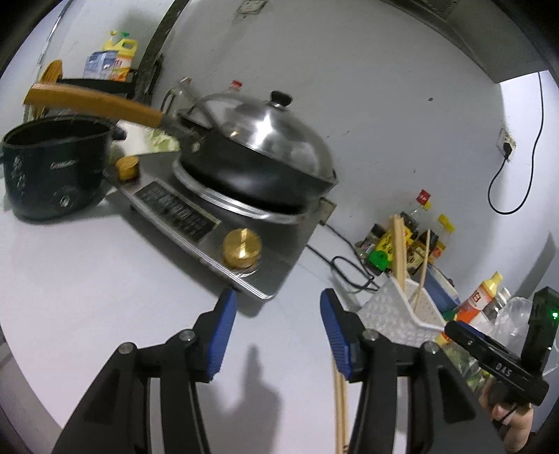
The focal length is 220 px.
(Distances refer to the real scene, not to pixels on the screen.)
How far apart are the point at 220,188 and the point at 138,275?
163 mm

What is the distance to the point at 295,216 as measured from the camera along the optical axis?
35.3cm

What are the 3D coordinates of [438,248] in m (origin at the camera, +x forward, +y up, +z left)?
(0.524, -0.031, -0.500)

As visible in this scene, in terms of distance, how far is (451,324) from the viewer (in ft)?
0.52

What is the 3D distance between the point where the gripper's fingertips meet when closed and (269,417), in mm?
147

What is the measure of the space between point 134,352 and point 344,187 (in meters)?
0.63

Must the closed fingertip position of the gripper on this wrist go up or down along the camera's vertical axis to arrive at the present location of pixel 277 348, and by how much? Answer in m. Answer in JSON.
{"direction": "down", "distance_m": 0.101}

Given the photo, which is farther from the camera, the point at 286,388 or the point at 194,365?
the point at 286,388

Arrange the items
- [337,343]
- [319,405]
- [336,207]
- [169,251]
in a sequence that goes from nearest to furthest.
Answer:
[337,343]
[319,405]
[169,251]
[336,207]

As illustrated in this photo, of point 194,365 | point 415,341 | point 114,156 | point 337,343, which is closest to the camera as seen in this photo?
point 194,365

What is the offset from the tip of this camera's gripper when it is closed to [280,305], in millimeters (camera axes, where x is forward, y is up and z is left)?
(173, -64, -6)

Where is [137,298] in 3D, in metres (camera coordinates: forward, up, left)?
(0.201, -0.070, 0.160)

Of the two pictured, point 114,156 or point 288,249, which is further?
point 114,156

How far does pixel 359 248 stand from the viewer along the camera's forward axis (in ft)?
1.91

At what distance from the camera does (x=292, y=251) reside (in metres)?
0.28

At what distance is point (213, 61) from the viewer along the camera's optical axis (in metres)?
0.55

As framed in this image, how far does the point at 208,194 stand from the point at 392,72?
631 mm

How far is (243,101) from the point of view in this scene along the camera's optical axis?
26.9 centimetres

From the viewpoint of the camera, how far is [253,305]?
0.923ft

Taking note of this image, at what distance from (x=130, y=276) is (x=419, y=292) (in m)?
0.43

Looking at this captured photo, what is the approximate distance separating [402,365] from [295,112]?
65.6cm

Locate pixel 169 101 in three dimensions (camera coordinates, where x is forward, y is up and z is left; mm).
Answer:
(547, 457, 358)

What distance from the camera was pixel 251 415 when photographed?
0.15 meters

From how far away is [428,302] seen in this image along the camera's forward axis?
274 mm

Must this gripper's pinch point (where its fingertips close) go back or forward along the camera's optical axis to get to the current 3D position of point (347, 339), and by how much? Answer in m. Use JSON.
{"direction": "back", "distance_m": 0.054}

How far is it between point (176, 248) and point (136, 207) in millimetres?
89

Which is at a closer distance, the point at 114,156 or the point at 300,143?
the point at 300,143
